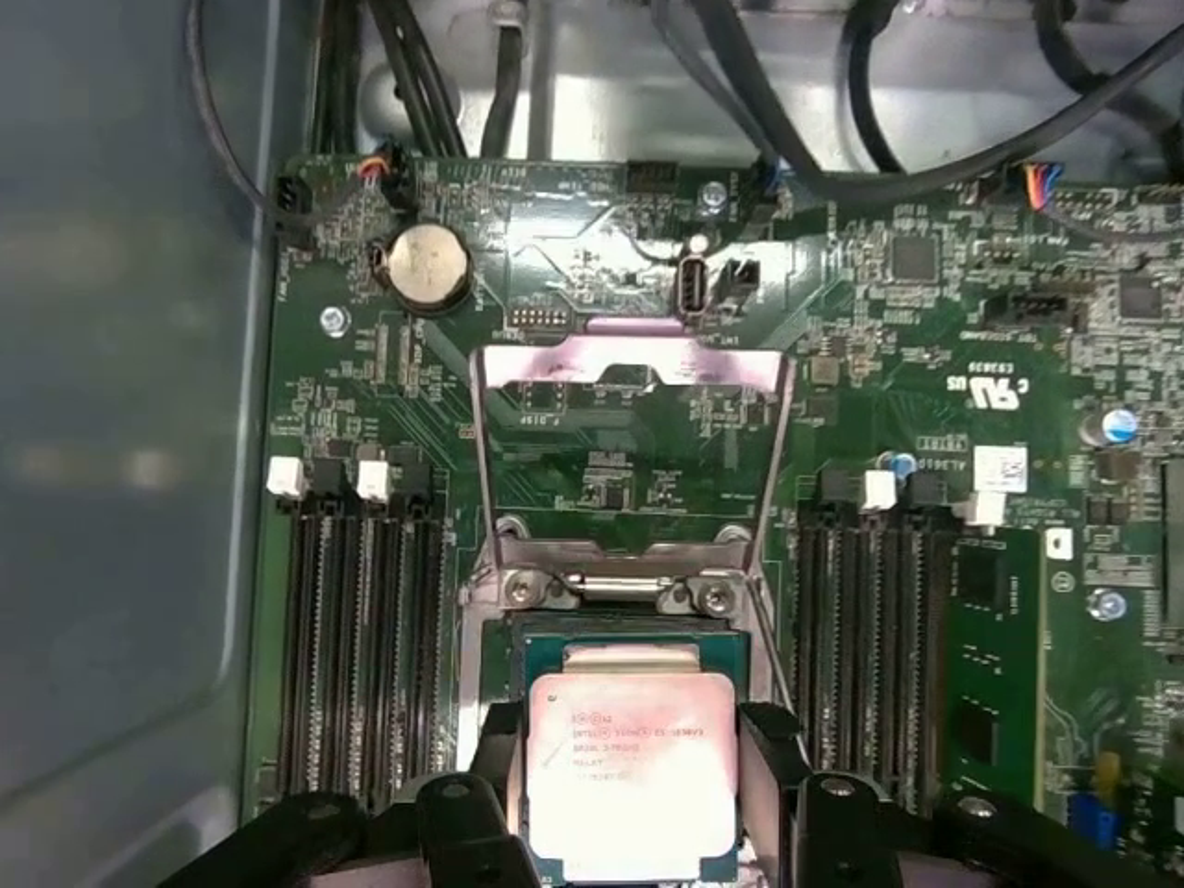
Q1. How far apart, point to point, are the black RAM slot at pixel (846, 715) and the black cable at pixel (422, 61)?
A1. roughly 20.2 centimeters

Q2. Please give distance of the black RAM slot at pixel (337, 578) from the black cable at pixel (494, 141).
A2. roughly 12.4 centimeters

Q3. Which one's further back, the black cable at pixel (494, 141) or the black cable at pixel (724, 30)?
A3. the black cable at pixel (494, 141)

